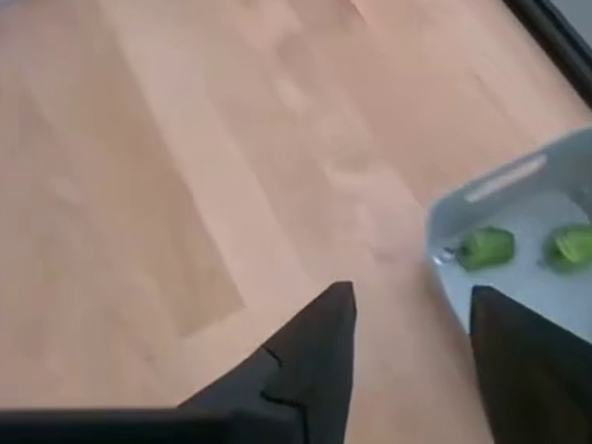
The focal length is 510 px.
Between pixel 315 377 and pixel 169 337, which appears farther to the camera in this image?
pixel 169 337

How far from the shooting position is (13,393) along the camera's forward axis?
35.6 centimetres

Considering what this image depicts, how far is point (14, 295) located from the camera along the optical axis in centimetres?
37.8

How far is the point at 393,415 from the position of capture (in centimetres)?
31.7

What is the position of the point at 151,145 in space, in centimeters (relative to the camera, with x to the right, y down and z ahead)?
(-10.7, -5.8, 40.3)

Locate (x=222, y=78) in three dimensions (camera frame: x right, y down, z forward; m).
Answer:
(-0.057, -0.114, 0.415)

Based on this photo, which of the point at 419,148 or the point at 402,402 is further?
the point at 419,148

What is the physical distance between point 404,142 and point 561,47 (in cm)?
15.0

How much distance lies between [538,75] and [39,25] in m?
0.413

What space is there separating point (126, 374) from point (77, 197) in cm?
13.6

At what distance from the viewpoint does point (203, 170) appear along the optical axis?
0.390 m

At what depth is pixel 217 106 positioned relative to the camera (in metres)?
0.406

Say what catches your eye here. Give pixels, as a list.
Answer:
- grey bin (539, 306)

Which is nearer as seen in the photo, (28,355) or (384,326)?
(384,326)

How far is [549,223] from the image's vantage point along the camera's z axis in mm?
337

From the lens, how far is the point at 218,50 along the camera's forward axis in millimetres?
423

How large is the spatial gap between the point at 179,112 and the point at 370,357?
0.235 m

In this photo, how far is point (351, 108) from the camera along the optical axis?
0.391 meters
